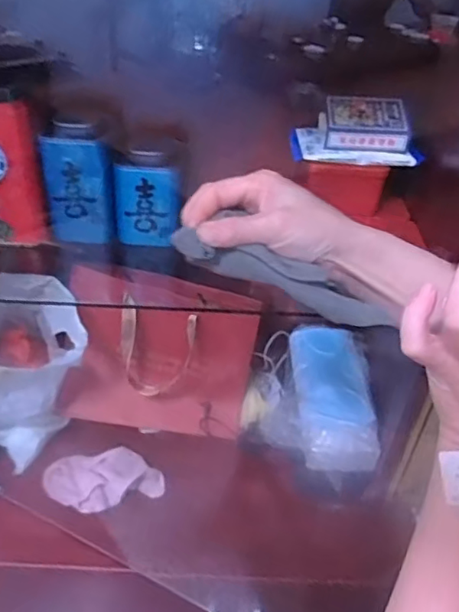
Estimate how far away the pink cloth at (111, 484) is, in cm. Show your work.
Edge pixels: (45, 492), (159, 471)
Actual size ≈ 16.7 cm
Size in pixels = sqrt((159 - 45)^2 + (492 - 471)^2) = 116 px
Focal length ≈ 570 px
Distance = focal length * actual size / size in pixels = 570 * 16.7 / 116 = 82.1 cm
